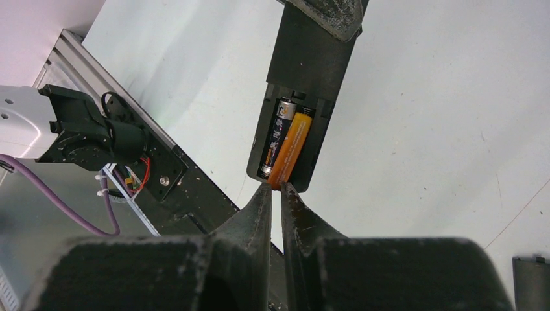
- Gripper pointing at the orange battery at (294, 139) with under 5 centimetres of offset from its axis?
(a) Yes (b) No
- (a)
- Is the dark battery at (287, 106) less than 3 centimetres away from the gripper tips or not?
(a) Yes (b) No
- (b)
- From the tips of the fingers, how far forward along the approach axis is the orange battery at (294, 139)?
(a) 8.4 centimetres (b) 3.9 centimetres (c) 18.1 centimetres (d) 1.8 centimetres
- (d)
